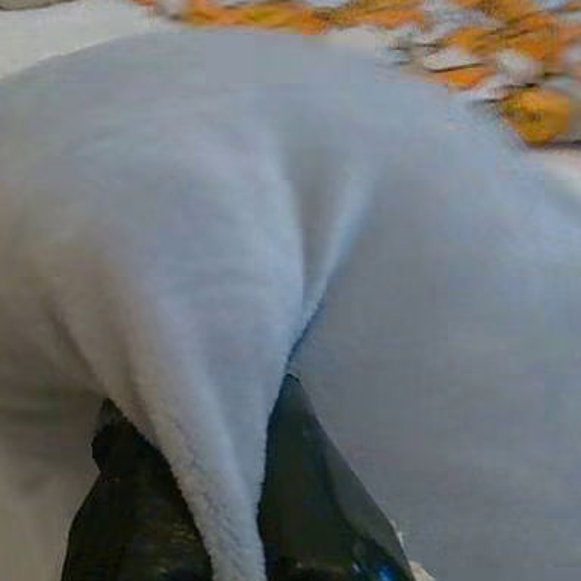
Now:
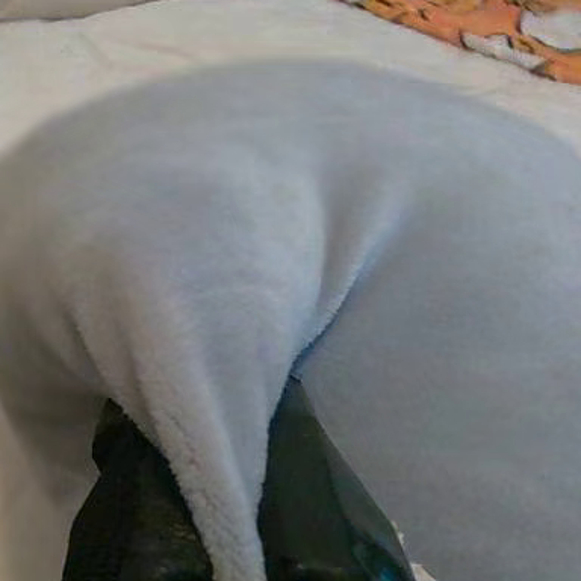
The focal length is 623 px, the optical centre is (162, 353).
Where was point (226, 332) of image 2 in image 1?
moved
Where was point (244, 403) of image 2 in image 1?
moved
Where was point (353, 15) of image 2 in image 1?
[176, 28]
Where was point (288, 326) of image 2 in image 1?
moved
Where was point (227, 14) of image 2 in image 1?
[48, 28]
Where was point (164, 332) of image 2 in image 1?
moved
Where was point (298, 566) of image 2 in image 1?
on the gripper
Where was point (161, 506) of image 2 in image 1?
on the gripper
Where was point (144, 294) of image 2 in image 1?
moved
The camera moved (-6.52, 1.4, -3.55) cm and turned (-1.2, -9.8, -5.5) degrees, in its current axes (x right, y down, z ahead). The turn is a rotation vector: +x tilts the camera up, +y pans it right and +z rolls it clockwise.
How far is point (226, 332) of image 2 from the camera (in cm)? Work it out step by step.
Match in image 1: it moved, so can't triangulate
Depth by eye ≈ 6.9 cm
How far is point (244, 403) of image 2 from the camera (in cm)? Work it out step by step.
Match in image 1: it moved, so can't triangulate
Depth by eye ≈ 6.6 cm
